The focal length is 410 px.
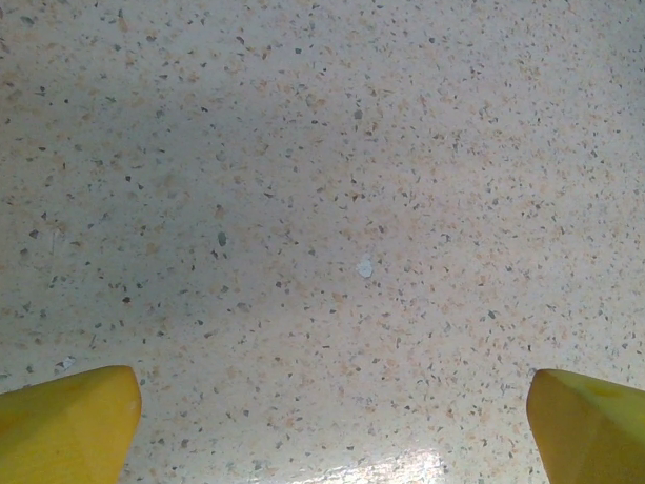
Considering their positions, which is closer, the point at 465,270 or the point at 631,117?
the point at 465,270

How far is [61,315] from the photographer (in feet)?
0.47

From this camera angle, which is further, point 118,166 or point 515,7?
point 515,7

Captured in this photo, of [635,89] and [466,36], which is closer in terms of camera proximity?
[466,36]

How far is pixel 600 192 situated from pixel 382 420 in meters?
0.19

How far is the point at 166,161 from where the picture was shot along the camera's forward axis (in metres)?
0.16

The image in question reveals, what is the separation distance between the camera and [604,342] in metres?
0.23

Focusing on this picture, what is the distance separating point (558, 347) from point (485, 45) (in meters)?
0.17

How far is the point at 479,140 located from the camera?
0.697ft

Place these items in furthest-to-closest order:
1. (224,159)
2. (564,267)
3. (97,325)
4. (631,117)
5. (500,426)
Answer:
(631,117) > (564,267) > (500,426) > (224,159) > (97,325)

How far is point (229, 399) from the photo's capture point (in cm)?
15.9

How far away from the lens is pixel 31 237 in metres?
0.14

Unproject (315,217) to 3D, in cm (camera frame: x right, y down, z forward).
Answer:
(-0.3, -1.1, 17.8)

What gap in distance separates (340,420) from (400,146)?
12.7cm

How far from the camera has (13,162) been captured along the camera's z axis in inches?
5.63

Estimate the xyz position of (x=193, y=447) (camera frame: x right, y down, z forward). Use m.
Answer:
(-0.048, 0.077, 0.153)

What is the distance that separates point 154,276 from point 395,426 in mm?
121

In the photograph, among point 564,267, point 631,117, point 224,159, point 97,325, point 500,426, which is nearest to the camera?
point 97,325

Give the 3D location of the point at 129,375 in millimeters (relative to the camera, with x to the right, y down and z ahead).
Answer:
(-43, 30, 92)

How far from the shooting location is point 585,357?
0.22 meters

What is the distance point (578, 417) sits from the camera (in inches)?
2.96

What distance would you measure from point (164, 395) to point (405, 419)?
0.10 m

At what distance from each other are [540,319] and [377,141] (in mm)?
127
